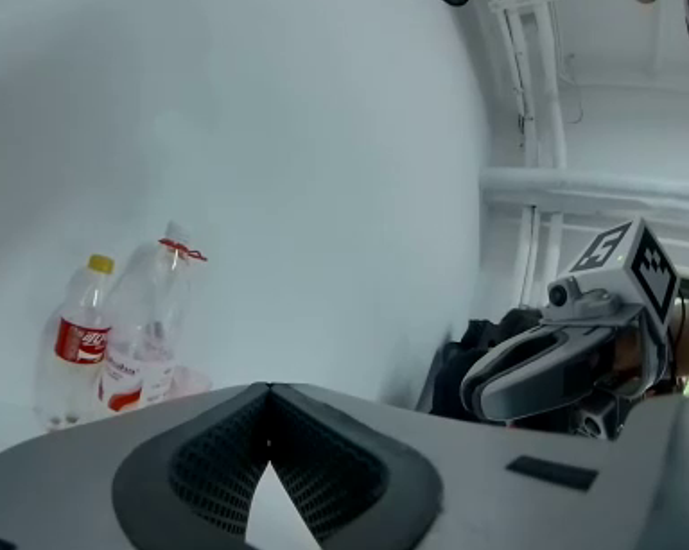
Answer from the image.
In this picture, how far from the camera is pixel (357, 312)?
I'd say 750mm.
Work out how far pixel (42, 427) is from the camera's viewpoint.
Its depth is about 180mm.
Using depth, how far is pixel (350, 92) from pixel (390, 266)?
Close to 500mm.
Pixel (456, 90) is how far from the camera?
Depth: 1237mm.
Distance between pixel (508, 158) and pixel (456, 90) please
Approximately 1082mm.
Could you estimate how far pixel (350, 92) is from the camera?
Around 567mm.
